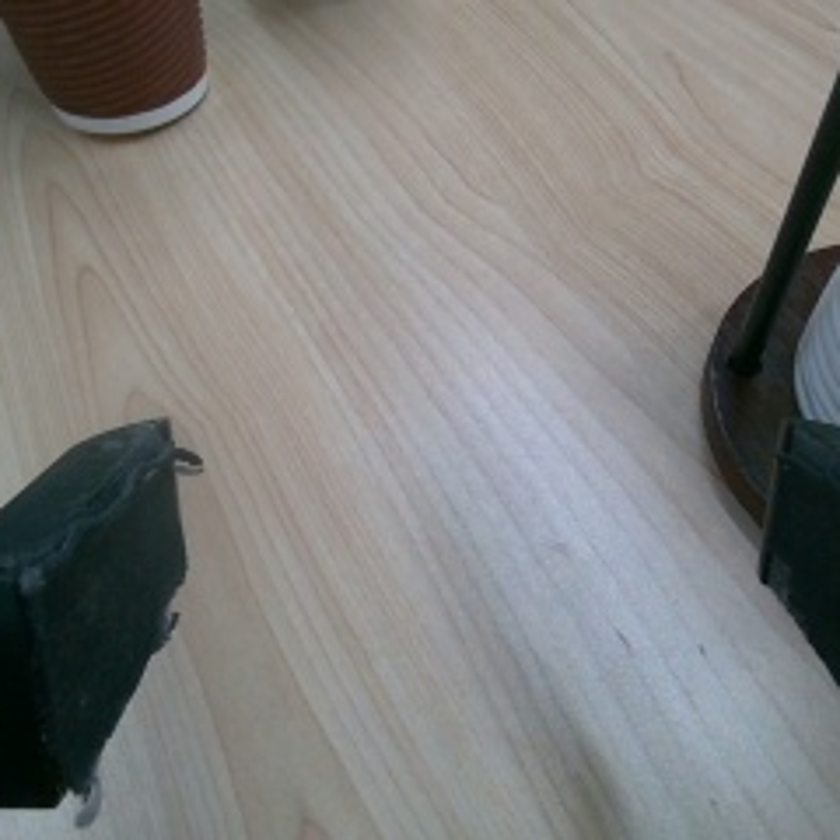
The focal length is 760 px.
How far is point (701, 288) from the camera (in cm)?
22.5
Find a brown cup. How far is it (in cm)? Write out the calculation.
Location: (110, 50)
Edge pixels: (26, 66), (204, 66)
Size in pixels = 204 - 26 = 178 px
Actual size ≈ 6.2 cm
Distance = focal length · actual size / size in pixels = 760 · 6.2 / 178 = 26.5 cm
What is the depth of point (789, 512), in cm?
9.2
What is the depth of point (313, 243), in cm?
25.1
